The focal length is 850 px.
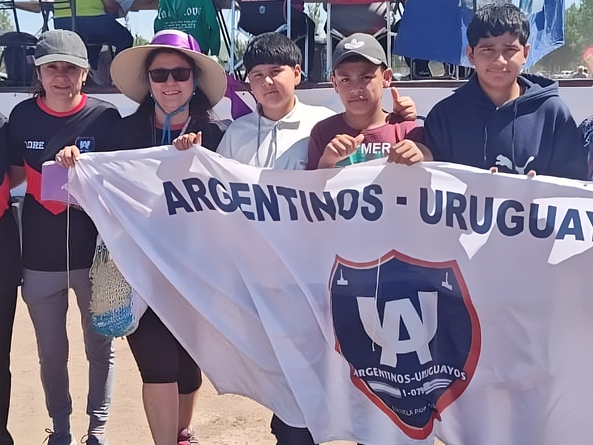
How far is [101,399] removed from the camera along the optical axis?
4.05 meters

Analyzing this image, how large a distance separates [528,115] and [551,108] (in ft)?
0.32

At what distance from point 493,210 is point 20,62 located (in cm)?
633

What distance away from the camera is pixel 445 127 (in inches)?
128

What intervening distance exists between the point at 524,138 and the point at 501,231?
0.36m

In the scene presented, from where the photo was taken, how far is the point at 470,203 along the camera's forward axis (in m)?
3.12

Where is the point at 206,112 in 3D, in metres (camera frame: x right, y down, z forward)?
(-0.40, -0.49, 3.83)

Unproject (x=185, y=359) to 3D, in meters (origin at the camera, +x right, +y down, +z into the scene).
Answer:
(-0.51, 0.63, 3.89)

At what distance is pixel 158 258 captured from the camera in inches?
142

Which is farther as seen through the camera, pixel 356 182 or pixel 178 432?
pixel 178 432

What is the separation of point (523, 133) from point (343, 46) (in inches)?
29.3

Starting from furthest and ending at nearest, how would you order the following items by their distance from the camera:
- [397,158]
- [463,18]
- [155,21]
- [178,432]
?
1. [155,21]
2. [463,18]
3. [178,432]
4. [397,158]

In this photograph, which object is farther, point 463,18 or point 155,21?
point 155,21

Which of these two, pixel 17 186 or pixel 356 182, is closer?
pixel 356 182

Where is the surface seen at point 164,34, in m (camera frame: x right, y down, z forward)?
(-0.57, -0.81, 3.72)

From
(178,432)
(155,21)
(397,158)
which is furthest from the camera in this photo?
(155,21)

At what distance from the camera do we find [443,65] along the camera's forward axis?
9.25 meters

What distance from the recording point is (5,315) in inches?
151

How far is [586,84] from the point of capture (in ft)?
23.6

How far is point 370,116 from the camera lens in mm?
3311

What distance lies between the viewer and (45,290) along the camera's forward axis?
3842 millimetres

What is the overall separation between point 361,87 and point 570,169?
84 centimetres

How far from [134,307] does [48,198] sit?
61 cm
